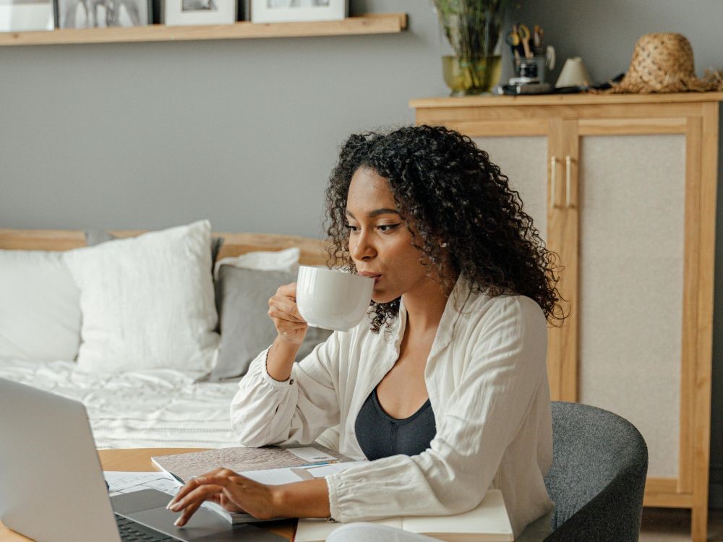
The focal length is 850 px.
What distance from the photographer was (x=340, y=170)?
5.00 feet

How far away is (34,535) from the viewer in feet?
3.36

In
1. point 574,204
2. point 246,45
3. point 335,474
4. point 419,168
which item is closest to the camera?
point 335,474

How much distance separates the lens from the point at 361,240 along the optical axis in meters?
1.33

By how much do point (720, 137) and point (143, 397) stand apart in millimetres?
2118

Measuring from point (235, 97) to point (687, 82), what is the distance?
1.63 metres

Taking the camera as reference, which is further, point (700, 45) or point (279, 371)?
point (700, 45)

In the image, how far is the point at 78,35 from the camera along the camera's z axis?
3.22m

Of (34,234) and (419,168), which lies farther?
(34,234)

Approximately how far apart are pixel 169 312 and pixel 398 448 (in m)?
1.62

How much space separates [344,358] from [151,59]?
2.20 metres

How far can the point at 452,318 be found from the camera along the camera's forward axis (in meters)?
1.35

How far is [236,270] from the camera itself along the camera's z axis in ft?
9.57

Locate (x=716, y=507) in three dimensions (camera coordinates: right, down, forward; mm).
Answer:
(1279, 853, 3053)

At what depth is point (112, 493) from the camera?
1171 mm

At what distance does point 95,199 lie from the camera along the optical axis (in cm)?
338

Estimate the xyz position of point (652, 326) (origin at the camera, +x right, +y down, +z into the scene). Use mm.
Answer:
(923, 175, 2689)

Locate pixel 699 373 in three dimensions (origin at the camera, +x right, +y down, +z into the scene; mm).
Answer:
(1064, 324, 2670)

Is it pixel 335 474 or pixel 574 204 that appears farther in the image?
pixel 574 204

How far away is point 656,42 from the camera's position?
8.71ft

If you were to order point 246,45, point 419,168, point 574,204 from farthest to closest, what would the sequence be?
point 246,45
point 574,204
point 419,168

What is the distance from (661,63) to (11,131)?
2478mm

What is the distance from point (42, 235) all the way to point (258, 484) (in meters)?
2.55
